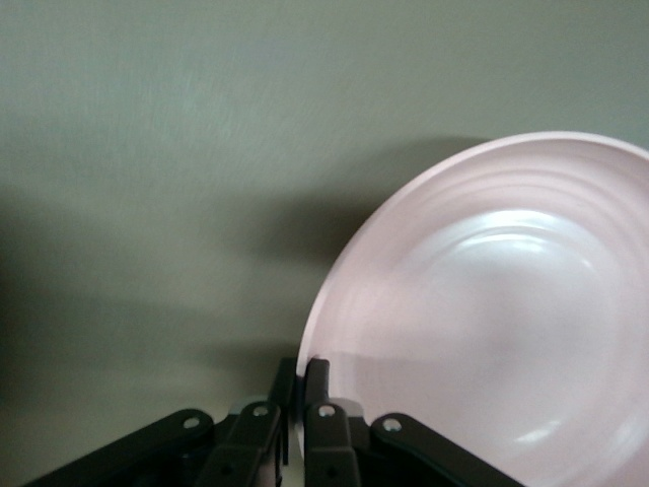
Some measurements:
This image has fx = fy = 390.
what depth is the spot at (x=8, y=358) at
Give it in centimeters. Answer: It's about 19 centimeters away.
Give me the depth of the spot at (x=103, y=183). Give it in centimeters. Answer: 17 centimeters or so.
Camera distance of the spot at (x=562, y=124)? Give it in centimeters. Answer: The camera is 17 centimeters from the spot at (x=562, y=124).
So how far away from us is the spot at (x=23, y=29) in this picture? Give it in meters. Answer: 0.16 meters.
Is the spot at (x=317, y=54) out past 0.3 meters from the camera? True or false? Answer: false
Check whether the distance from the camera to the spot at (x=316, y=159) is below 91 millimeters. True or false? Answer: false
